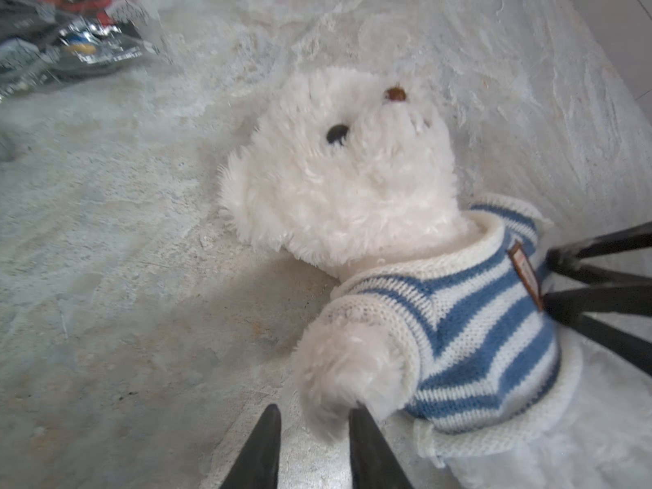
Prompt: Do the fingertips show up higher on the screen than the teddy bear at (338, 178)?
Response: no

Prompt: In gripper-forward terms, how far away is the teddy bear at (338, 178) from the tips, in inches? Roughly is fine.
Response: 3

